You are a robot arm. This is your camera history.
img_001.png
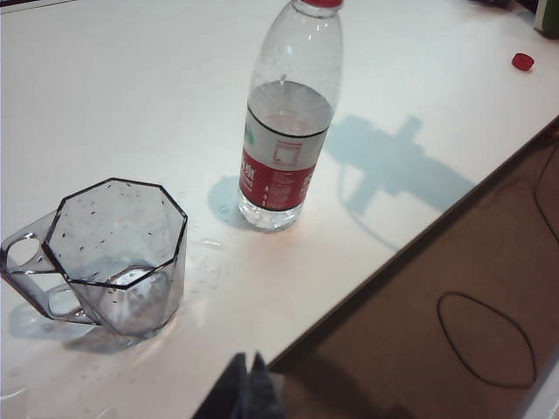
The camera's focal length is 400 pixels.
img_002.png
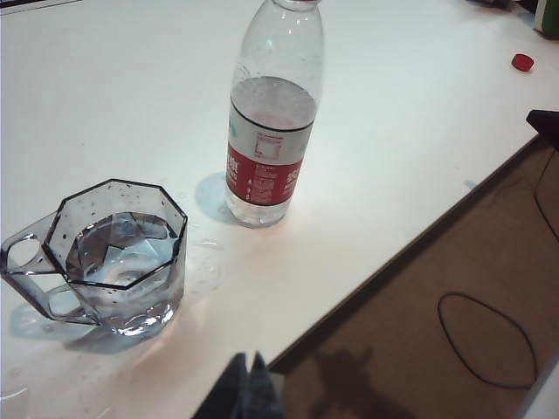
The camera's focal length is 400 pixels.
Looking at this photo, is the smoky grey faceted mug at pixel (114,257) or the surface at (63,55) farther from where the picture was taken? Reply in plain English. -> It would be the surface at (63,55).
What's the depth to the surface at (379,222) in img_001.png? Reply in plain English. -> Roughly 16.4 inches.
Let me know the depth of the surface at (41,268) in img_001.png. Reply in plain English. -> I'd say 8.7 inches.
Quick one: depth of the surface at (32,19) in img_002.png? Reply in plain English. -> 20.5 inches or so.
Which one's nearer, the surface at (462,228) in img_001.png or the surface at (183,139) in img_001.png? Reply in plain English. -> The surface at (183,139) in img_001.png is the nearer one.
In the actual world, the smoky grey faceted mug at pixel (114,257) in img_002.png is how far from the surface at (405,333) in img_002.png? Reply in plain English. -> approx 37.8 inches
